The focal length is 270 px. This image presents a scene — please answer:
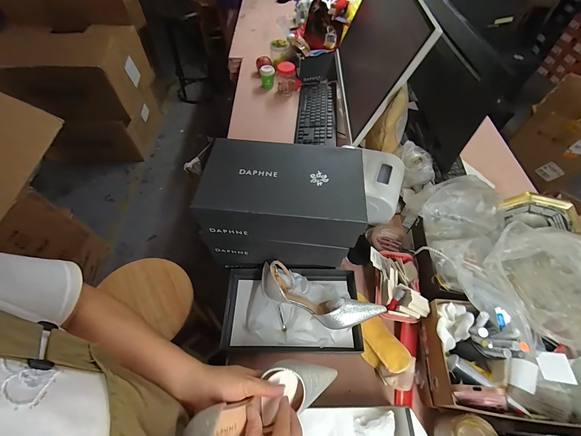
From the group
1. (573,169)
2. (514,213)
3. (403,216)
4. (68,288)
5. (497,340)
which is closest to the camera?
(68,288)

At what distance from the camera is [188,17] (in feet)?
5.444

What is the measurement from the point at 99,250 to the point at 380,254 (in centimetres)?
131.0

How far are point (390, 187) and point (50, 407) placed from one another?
693 mm

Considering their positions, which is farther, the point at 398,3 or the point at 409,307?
the point at 398,3

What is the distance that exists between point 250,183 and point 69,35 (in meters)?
1.675

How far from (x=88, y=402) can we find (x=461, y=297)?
607 mm

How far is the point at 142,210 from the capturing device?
1597 millimetres

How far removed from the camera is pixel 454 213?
2.141ft

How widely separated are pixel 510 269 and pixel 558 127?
149.6cm

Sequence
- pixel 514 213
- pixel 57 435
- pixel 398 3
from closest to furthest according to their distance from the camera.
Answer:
pixel 57 435, pixel 514 213, pixel 398 3

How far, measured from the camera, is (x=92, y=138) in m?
1.498

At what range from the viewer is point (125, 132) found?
1514 millimetres

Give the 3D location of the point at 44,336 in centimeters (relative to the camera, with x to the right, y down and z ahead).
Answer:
(-20.4, 9.8, 22.3)

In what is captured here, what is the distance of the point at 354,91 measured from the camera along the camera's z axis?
1.178 m

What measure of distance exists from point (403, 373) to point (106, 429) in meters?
0.504

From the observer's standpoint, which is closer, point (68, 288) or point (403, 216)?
point (68, 288)

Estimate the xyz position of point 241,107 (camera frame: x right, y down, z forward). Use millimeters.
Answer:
(-236, -534, 1296)

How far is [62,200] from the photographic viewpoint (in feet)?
4.726

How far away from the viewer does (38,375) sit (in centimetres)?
19.4

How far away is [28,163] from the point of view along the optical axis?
2.783ft

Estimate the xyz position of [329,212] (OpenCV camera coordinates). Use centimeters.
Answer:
(6.7, -0.9, 46.3)

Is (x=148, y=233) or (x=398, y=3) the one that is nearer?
(x=398, y=3)
